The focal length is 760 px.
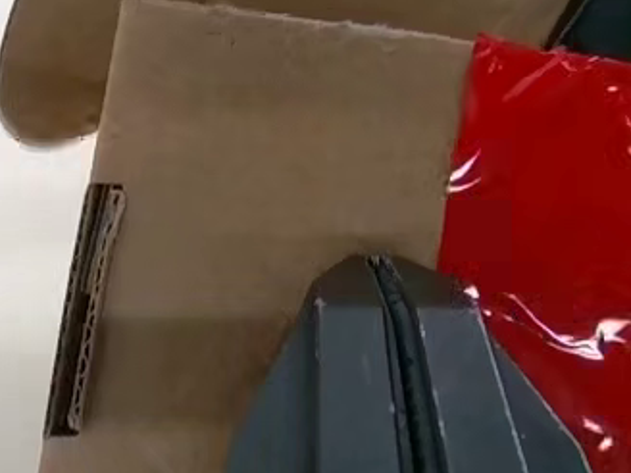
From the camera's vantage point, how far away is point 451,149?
0.344 feet

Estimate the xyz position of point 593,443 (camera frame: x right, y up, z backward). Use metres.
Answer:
(0.036, -0.027, -0.098)

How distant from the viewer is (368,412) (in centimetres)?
6.4

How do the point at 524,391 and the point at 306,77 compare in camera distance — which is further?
the point at 306,77

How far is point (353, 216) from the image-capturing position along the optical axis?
10.2cm

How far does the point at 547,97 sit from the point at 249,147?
4.2 centimetres

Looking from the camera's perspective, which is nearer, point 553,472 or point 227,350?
point 553,472

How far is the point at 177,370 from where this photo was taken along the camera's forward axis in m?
0.10

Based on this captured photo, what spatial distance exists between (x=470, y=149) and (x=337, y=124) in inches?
0.74

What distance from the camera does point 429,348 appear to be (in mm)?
70

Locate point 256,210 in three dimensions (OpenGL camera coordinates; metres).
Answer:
(-0.008, 0.003, -0.102)

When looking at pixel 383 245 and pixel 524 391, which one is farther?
pixel 383 245

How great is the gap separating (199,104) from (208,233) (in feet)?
0.06

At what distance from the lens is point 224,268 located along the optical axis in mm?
100

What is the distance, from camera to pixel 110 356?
0.10m

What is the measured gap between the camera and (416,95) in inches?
4.14

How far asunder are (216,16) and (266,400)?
0.183 ft

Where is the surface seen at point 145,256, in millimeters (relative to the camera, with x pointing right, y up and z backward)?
(-22, -3, -100)

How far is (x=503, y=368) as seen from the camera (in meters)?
0.07
